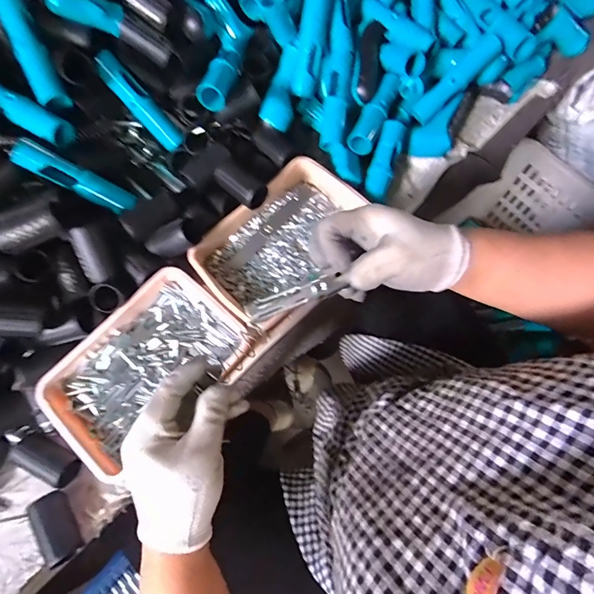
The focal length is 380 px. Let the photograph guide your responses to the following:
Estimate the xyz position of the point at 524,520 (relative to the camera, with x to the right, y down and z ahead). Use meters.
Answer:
(0.113, 0.111, 0.187)

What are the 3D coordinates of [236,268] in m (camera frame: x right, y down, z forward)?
(-0.075, -0.035, 0.467)

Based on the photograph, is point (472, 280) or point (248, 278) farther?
point (248, 278)

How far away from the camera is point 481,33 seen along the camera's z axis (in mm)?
527

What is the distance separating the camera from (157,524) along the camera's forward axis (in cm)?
26.3

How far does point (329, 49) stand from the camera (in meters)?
0.50

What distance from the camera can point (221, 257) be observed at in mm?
475

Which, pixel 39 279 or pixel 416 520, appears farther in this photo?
pixel 39 279

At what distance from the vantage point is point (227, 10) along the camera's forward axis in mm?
498

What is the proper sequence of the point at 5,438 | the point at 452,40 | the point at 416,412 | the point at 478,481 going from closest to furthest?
the point at 478,481, the point at 416,412, the point at 5,438, the point at 452,40

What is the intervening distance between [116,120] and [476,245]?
465 mm

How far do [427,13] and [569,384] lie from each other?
519mm

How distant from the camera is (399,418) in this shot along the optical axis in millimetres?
323

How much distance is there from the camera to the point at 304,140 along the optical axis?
505 millimetres

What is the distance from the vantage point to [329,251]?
0.32 metres

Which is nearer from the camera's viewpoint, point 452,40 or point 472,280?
point 472,280

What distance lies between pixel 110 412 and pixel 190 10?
488 mm

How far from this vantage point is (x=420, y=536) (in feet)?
0.77

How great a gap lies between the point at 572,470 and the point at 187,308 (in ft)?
1.23

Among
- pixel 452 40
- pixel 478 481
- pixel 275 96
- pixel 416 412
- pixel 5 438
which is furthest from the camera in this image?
pixel 452 40

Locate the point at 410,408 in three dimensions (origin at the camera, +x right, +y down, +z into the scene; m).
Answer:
(0.099, 0.097, 0.328)

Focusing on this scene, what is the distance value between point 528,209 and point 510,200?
0.156 feet

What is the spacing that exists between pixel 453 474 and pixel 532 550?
81 mm
